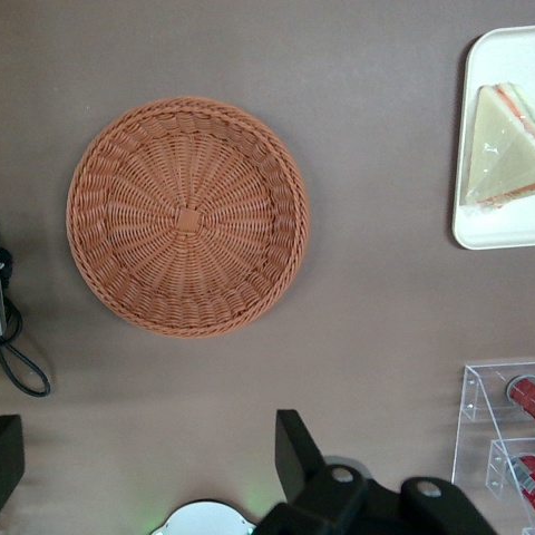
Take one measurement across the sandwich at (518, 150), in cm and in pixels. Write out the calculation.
Real span ≈ 12.9 cm
Edge pixels: (512, 200), (525, 98)
Span in the image = √((525 - 512)² + (200 - 98)²) = 103 px
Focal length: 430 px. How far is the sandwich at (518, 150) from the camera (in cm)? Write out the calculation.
Distance = focal length · real span / span in the image = 430 · 12.9 / 103 = 53.9 cm
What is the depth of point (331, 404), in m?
0.659
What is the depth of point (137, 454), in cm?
68.9
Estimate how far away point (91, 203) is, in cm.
54.5
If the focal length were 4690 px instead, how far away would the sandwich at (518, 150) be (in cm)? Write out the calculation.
Distance = focal length · real span / span in the image = 4690 · 12.9 / 103 = 587.4 cm
